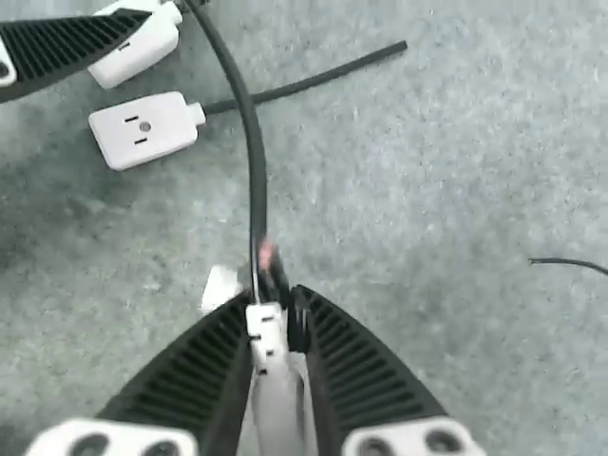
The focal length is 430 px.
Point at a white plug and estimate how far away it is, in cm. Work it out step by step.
Position in the image: (136, 132)
Edges: (99, 144), (201, 110)
Size in the image = √((201 - 99)² + (144 - 110)²) = 108 px
Actual size ≈ 5.5 cm
Depth = focal length · actual size / size in the image = 430 · 5.5 / 108 = 21.9 cm
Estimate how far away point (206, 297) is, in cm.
25.3
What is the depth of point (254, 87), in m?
0.253
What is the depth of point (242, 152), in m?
0.253
